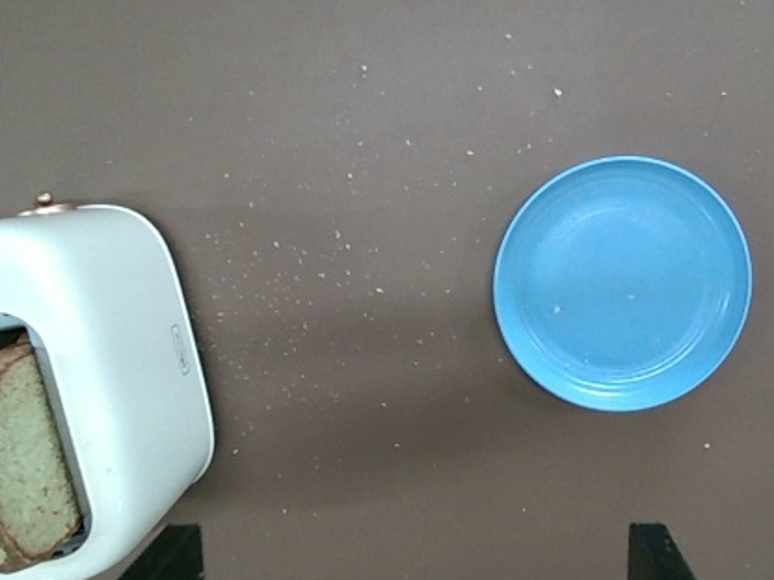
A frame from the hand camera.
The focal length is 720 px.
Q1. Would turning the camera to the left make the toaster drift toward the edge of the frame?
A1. no

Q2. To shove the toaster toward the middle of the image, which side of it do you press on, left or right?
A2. left

